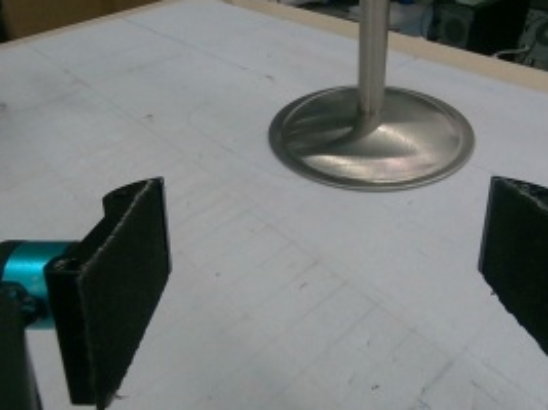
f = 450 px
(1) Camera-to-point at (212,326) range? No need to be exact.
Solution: The point at (212,326) appears at a camera distance of 21 centimetres.
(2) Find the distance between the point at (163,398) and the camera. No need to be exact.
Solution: The point at (163,398) is at a depth of 18 centimetres.
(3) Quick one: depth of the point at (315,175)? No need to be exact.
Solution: From the lens, the point at (315,175) is about 29 centimetres away.
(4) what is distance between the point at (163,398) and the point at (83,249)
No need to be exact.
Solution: The straight-line distance between the point at (163,398) and the point at (83,249) is 13 centimetres.
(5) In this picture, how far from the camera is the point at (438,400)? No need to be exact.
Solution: The point at (438,400) is at a depth of 17 centimetres.
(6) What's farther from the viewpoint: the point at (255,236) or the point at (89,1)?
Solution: Of the point at (255,236) and the point at (89,1), the more distant from the viewpoint is the point at (89,1).
